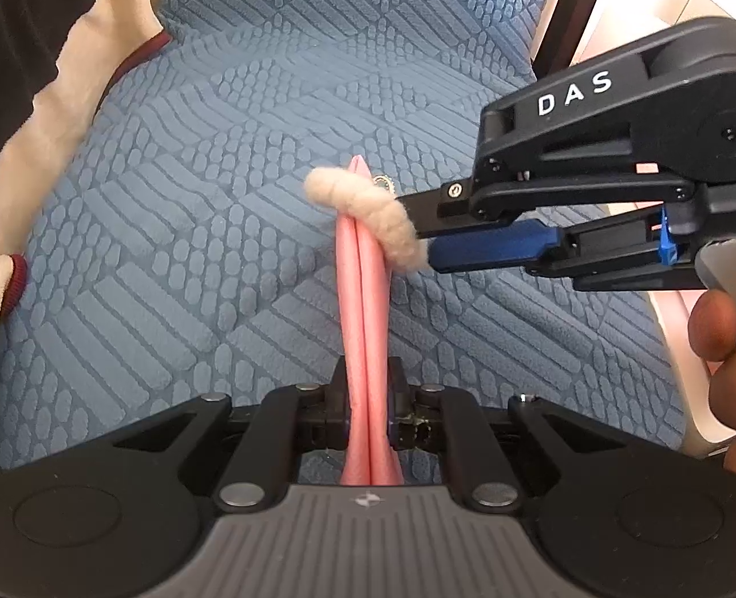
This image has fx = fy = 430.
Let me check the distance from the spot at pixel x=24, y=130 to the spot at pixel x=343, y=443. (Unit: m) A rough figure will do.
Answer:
0.24 metres
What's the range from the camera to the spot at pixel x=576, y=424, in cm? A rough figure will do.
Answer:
8 centimetres
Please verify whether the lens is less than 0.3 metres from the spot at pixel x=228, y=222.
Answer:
Yep
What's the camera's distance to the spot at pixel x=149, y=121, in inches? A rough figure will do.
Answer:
9 inches
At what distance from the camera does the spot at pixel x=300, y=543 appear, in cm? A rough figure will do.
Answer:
5 centimetres
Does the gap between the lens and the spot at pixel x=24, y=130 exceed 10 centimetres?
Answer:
Yep
